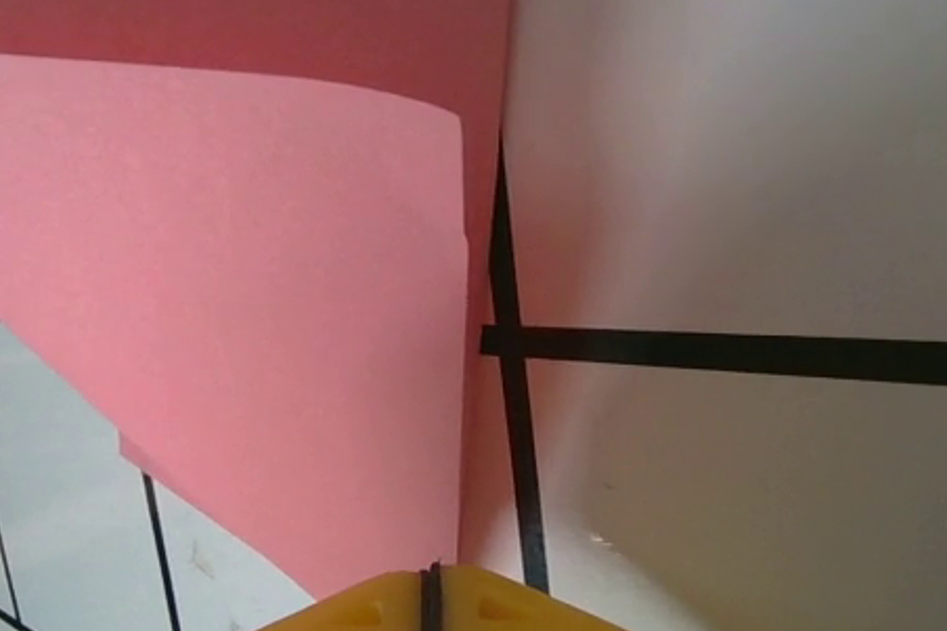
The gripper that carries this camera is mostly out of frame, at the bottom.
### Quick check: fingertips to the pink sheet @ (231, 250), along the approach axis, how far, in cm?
2.6 cm.

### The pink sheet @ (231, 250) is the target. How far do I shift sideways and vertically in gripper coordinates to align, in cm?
Left by 2.4 cm, up by 3.4 cm.

